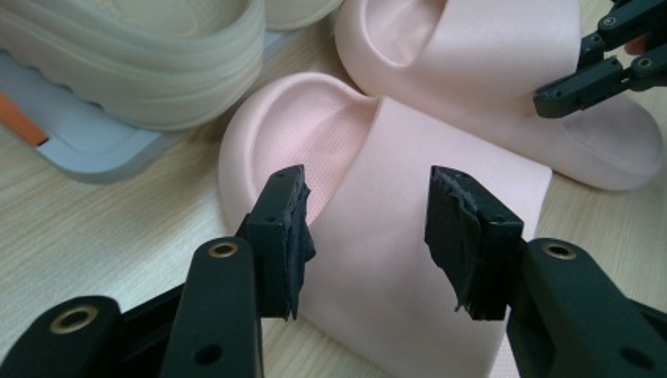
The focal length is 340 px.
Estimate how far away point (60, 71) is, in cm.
14.7
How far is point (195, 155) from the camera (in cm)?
17.8
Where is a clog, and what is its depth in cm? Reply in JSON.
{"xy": [367, 145], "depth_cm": 13.6}
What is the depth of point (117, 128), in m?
0.16
